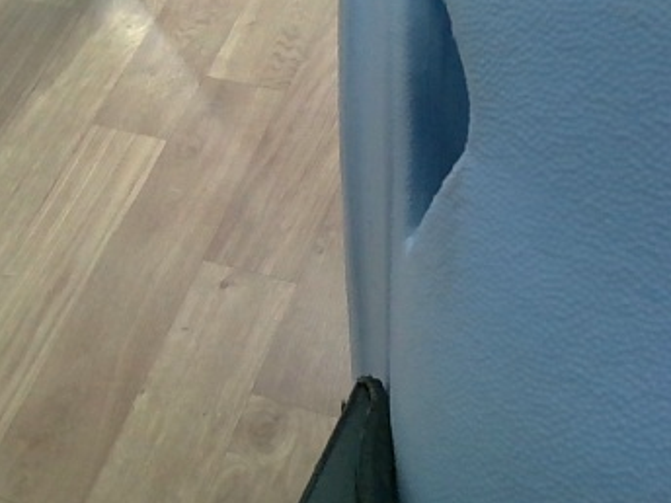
Who's closer to the camera, the spot at pixel x=231, y=273 or the spot at pixel x=613, y=305?
Answer: spot at pixel x=613, y=305
Distance of the spot at pixel x=162, y=164 from camera < 60 cm? Return a boolean.
Answer: False
Estimate the true distance between the spot at pixel x=478, y=453 and the spot at pixel x=543, y=332. Measure in cm. Just the number.
Answer: 1.3
Please compute the straight-line distance between the spot at pixel x=613, y=305 and the spot at pixel x=231, y=273. Measure in cm. Just the number.
Answer: 71.8
Judge whether the spot at pixel x=65, y=223 lies more than 37 cm away from the camera. Return a boolean.
Answer: True
Compute the depth of the spot at pixel x=455, y=443 in camera coordinates. Measure in cm. Just the number.
Answer: 7.1
